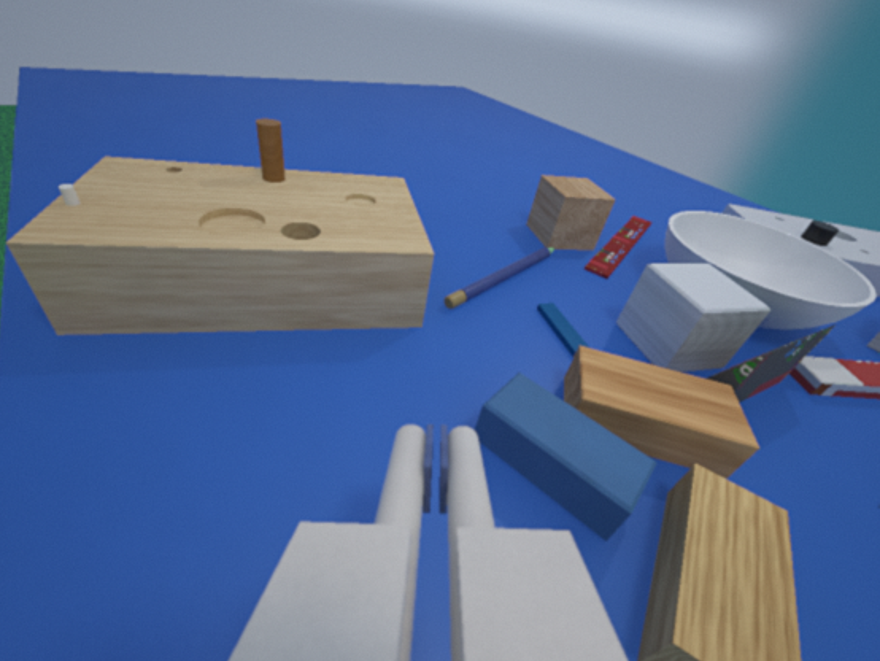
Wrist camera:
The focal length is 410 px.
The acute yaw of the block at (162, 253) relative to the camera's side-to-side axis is 13 deg.
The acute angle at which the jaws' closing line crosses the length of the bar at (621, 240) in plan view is 56 deg.
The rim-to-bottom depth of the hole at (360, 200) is 0.003 m.
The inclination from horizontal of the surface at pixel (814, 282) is 59 deg.
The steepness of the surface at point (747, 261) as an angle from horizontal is 48 deg.
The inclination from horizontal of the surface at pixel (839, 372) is 0 deg.
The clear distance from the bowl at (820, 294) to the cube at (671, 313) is 0.010 m.
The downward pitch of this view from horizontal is 39 deg.
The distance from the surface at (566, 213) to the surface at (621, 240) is 0.086 m.
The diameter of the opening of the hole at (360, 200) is 0.019 m.
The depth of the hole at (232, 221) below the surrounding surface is 0.004 m.
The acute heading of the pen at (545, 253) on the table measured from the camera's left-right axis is 47 deg.
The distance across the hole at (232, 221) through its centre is 0.032 m.
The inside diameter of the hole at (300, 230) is 0.020 m.
